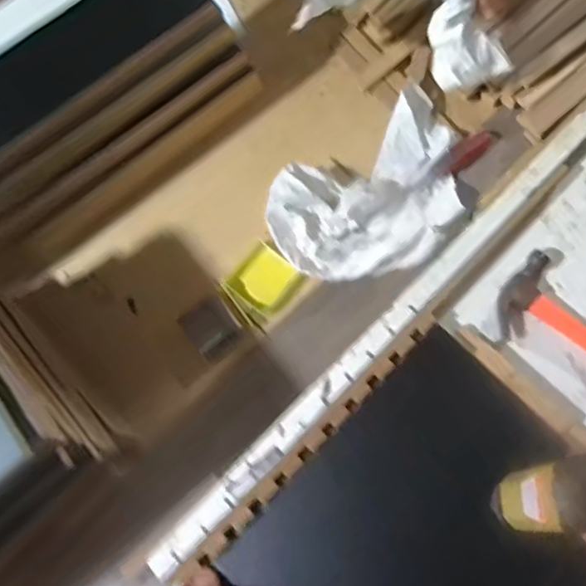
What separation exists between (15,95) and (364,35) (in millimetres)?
488

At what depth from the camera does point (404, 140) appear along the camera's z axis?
67.0cm

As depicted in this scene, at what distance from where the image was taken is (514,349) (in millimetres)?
606

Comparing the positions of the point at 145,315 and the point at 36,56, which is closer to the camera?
the point at 145,315

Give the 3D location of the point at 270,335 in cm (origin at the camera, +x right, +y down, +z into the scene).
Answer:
(-2.1, 4.4, 67.2)

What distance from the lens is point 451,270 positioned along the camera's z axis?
60.8cm

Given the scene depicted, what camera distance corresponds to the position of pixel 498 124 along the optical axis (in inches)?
26.68

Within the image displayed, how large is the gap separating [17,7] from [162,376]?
551 millimetres

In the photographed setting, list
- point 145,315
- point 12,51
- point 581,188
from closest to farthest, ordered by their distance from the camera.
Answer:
point 581,188, point 145,315, point 12,51

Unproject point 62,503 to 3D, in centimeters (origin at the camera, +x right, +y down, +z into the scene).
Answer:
(-22.9, 21.1, 68.1)

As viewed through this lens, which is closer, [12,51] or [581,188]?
[581,188]

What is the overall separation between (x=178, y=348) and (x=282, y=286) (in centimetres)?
13.5

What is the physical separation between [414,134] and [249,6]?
320 millimetres

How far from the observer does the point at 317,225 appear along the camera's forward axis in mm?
663

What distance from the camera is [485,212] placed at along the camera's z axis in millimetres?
625

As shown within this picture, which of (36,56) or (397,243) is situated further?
(36,56)

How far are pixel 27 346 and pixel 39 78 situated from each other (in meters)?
0.438

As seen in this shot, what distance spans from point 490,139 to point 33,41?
0.636 m

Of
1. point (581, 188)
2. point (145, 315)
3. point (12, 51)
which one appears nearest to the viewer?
point (581, 188)

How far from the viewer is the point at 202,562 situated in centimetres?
59.3

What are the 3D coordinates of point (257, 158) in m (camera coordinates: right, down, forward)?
(-0.043, -0.177, 0.776)

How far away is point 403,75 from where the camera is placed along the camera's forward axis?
714 mm

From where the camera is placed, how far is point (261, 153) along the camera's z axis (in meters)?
0.772
